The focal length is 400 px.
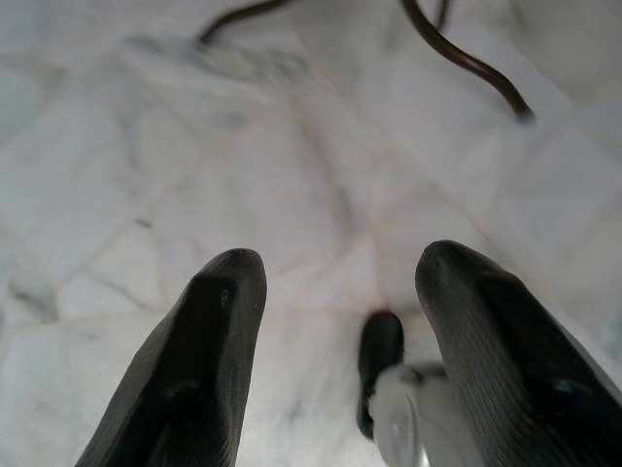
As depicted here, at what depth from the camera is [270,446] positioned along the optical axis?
0.642 metres

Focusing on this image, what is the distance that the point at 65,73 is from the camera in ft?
2.830

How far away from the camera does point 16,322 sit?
2.375 ft

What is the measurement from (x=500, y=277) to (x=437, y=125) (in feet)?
2.498

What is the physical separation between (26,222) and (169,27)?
0.514 meters

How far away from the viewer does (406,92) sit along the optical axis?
0.802 m

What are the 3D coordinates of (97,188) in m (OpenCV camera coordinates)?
(-0.451, -0.102, 0.811)

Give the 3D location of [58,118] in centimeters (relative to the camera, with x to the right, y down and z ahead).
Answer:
(-56.0, -26.1, 84.9)

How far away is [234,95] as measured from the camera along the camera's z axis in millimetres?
822

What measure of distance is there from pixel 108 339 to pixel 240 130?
0.464 metres

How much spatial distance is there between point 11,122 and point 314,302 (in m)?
0.783

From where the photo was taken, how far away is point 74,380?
685 millimetres

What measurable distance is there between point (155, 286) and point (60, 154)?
1.290ft

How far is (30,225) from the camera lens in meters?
0.805

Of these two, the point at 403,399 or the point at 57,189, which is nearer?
the point at 403,399

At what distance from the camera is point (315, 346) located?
0.666 metres

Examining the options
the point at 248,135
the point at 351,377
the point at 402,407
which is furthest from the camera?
the point at 248,135

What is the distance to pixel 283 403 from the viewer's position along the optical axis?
0.653 meters

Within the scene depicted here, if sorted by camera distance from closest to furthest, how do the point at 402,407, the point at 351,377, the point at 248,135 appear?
the point at 402,407 → the point at 351,377 → the point at 248,135

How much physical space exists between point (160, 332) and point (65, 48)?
1.047m

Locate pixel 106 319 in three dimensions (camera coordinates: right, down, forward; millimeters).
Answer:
(-375, 147, 703)

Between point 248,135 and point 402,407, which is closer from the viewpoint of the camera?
point 402,407
